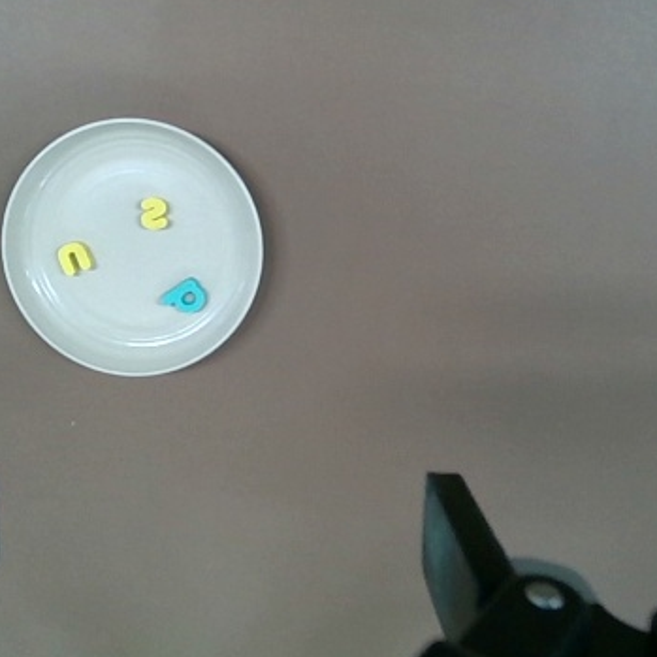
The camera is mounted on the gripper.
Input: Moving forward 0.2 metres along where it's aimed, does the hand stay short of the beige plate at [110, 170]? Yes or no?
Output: Yes.
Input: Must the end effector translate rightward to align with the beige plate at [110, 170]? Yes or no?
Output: No.
